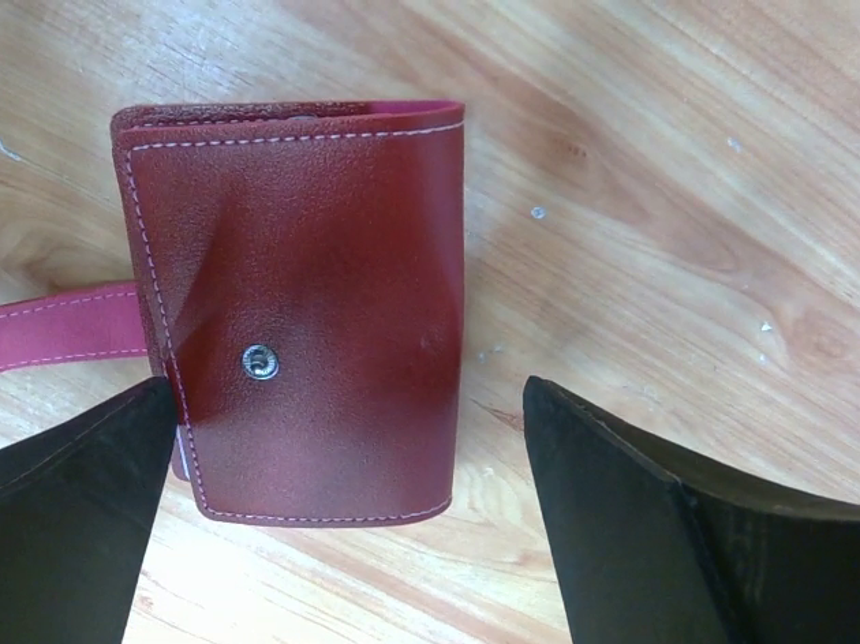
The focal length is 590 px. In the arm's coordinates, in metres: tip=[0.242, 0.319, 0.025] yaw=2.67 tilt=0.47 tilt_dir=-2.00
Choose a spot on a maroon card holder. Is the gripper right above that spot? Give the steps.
Maroon card holder: at (302, 300)
Going straight down, the gripper lands at: (325, 394)
Gap right in the picture ≈ -0.003 m
Gap up in the picture ≈ 0.031 m
Picture right, in the arm's axes = (cos(yaw), sin(yaw)) = (cos(2.67), sin(2.67)) = (-0.891, 0.454)
Picture up, in the arm's axes = (-sin(yaw), cos(yaw)) = (-0.454, -0.891)
Move = gap right × picture right + gap up × picture up = -0.003 × (-0.891, 0.454) + 0.031 × (-0.454, -0.891) = (-0.011, -0.029) m
New position = tip + move = (0.242, 0.319) + (-0.011, -0.029) = (0.231, 0.290) m
Distance to move = √((-0.011)² + (-0.029)²) = 0.031 m
Lined up (within 0.02 m)? 0.031 ≥ 0.02, so no
